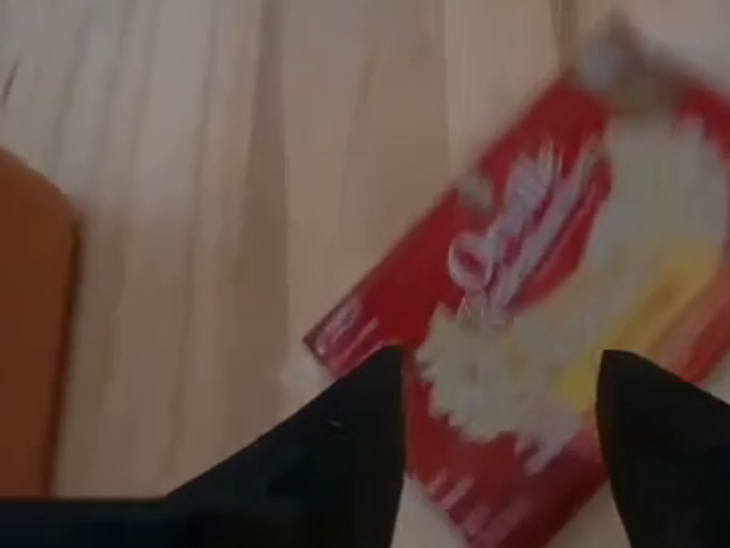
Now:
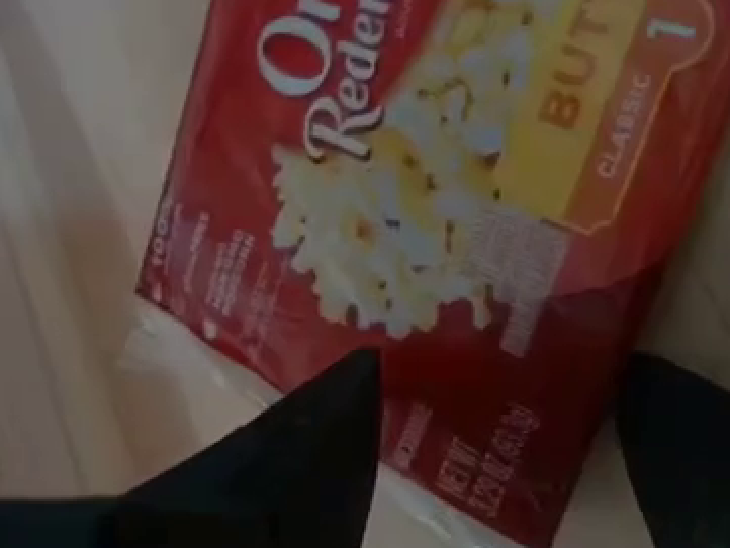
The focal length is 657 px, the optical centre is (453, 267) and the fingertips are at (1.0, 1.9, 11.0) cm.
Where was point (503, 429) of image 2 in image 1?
[510, 508]
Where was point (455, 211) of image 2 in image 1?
[529, 388]
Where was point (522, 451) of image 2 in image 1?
[516, 523]
